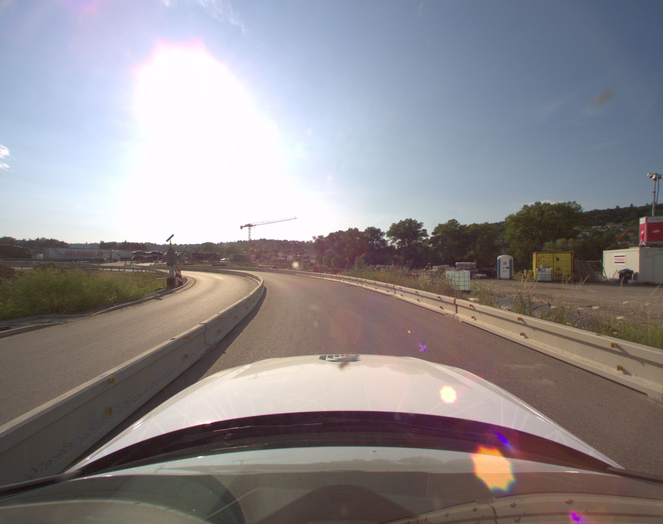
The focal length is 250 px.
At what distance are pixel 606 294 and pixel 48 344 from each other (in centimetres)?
2148

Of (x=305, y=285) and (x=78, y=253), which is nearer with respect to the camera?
(x=305, y=285)

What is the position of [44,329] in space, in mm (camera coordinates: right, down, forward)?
(-7714, 1801, 6569)

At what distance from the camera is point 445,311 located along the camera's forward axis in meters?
6.72

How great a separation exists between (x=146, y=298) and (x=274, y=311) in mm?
7764

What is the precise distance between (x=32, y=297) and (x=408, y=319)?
40.4ft

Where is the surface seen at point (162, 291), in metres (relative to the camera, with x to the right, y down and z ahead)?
(-10.56, 1.84, 15.12)

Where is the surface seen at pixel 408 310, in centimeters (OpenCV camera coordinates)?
(217, 149, 749)

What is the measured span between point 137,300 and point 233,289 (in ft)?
16.3

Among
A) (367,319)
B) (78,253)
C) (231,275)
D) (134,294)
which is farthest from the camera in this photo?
(78,253)

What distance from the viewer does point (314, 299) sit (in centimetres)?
1004

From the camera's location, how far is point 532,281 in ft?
68.9

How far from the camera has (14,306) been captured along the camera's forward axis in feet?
26.1

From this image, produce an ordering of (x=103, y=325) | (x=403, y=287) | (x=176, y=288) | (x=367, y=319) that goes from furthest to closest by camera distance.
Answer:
(x=176, y=288) > (x=403, y=287) > (x=103, y=325) > (x=367, y=319)

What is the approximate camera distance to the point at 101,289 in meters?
10.1

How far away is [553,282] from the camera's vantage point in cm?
2038

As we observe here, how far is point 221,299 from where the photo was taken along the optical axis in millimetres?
11039

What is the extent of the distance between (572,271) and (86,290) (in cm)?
3135

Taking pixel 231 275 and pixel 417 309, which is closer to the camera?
pixel 417 309

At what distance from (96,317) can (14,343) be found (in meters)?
2.63

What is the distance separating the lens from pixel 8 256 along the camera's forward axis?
59.7 m

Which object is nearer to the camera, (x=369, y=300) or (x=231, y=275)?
(x=369, y=300)

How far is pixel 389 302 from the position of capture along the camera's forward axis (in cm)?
902
